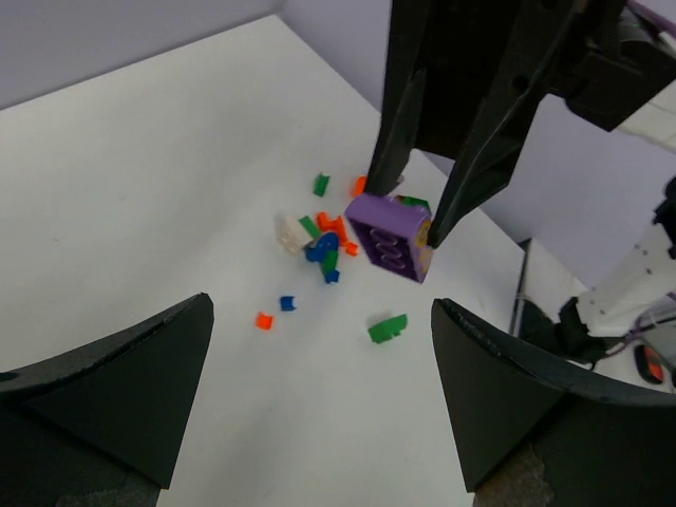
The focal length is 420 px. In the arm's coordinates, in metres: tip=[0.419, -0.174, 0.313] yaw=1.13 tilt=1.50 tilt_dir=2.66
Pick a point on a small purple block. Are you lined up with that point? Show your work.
Small purple block: at (391, 229)
Where the gripper would land if it went straight down: (166, 443)
Gap right in the picture ~ 0.026 m
Gap up in the picture ~ 0.037 m
Picture right, in the arm's axes = (cos(yaw), sin(yaw)) = (cos(1.13), sin(1.13)) = (0.427, 0.904)
Picture up, in the arm's axes = (-sin(yaw), cos(yaw)) = (-0.904, 0.427)
Move = gap right * picture right + gap up * picture up = 0.026 * (0.427, 0.904) + 0.037 * (-0.904, 0.427) = (-0.022, 0.039) m
New position = tip + move = (0.419, -0.174) + (-0.022, 0.039) = (0.397, -0.135) m
Length of the move = sqrt((-0.022)**2 + 0.039**2) = 0.045 m
Lined up (within 0.02 m)? 0.045 >= 0.02, so no
